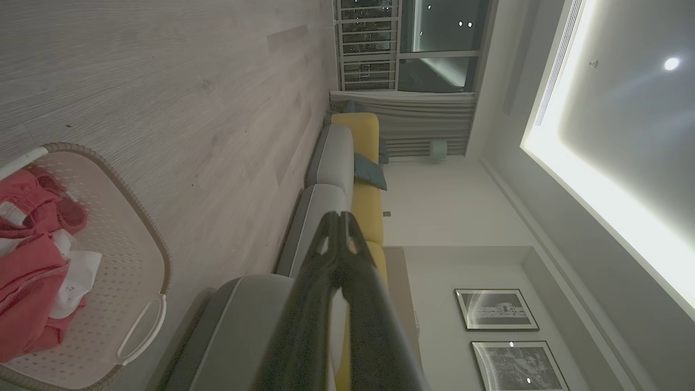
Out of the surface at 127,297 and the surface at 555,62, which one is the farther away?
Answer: the surface at 555,62
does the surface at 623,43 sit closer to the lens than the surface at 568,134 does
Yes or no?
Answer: yes
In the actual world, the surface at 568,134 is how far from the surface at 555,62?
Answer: 0.86 m
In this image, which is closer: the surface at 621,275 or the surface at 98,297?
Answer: the surface at 98,297
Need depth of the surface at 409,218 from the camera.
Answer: 3.21 m
